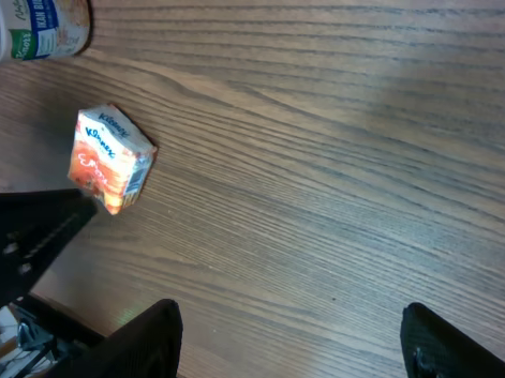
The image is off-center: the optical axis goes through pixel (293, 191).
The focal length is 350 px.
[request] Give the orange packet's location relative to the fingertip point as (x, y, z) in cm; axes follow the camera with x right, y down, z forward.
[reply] [-13.0, -6.0, 15.4]
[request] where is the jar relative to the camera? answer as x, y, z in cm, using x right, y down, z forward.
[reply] [-15.7, -8.9, 19.0]
